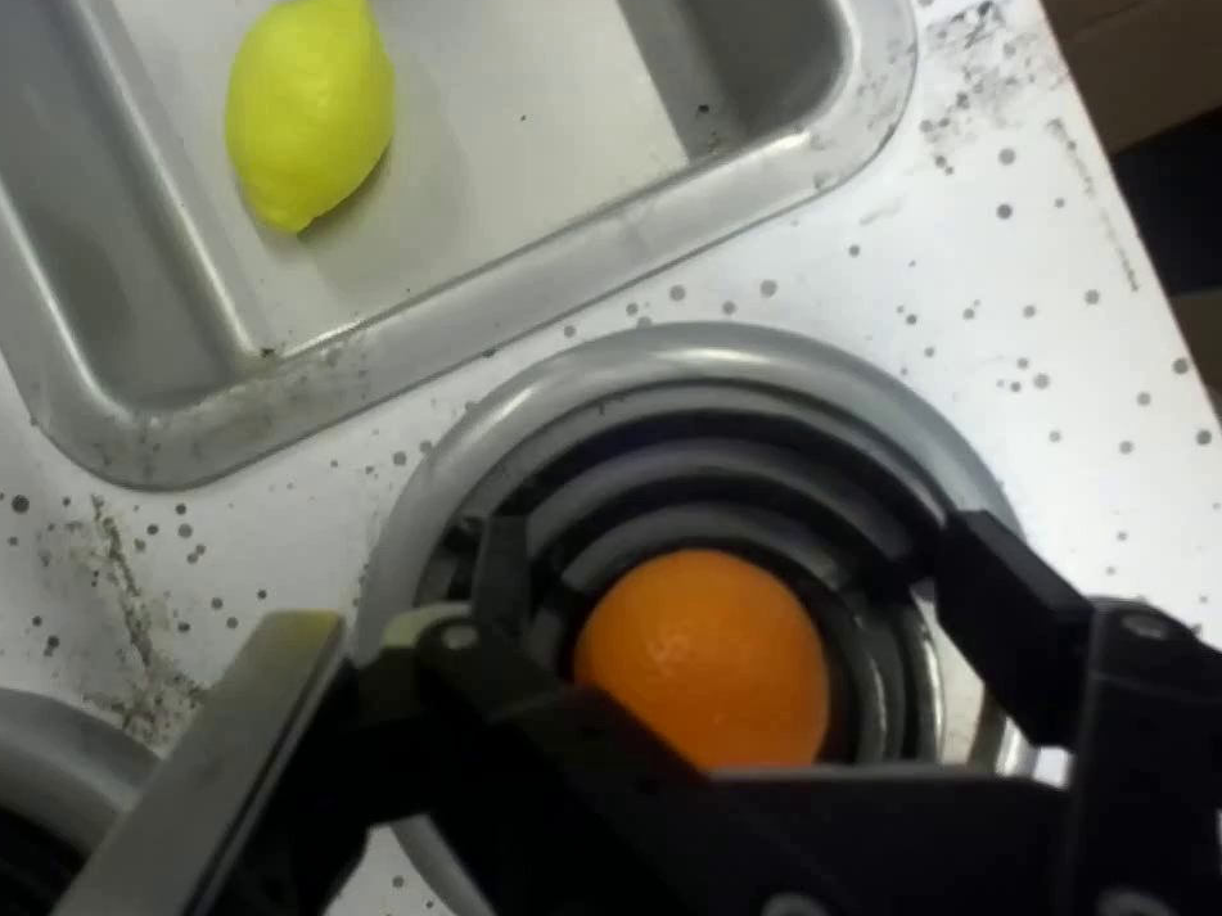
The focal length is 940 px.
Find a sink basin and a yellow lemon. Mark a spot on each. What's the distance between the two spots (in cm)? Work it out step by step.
Sink basin: at (632, 117), depth ≈ 24.4 cm
Yellow lemon: at (312, 79), depth ≈ 21.6 cm
Difference in the image plane ≈ 7.5 cm
Depth difference = 24.4 - 21.6 = 2.8 cm
Distance = √(difference in the image plane² + depth difference²) = √(7.5² + 2.8²) = 8.0 cm
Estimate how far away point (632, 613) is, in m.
0.16
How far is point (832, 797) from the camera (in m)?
0.09
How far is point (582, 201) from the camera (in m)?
0.25
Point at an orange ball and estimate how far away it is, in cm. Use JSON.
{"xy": [702, 650], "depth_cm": 15.2}
